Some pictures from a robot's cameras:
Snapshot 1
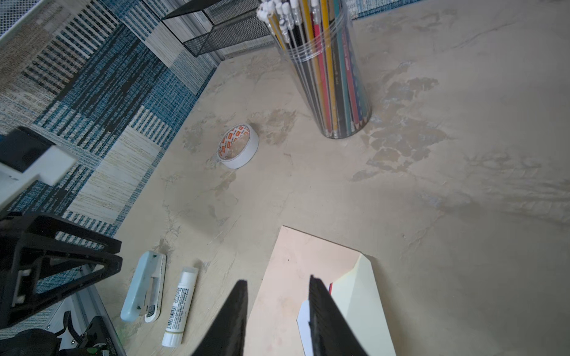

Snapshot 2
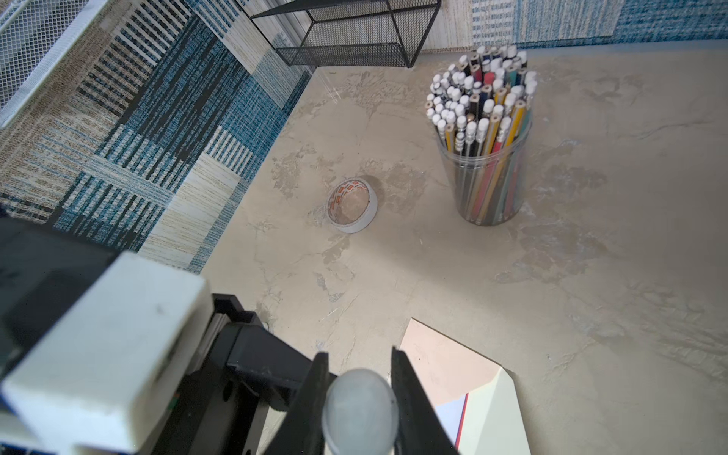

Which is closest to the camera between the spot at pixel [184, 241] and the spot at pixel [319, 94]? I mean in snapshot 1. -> the spot at pixel [319, 94]
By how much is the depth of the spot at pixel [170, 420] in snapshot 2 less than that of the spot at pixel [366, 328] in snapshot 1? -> 10.6 cm
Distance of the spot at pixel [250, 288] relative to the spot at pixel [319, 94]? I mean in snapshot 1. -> 25.8 cm
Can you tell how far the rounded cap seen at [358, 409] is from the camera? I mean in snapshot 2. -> 8.6 cm
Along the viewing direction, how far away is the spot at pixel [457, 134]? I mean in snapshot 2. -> 21.3 cm
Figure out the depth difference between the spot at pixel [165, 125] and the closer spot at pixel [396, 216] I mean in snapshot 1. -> 42.3 cm
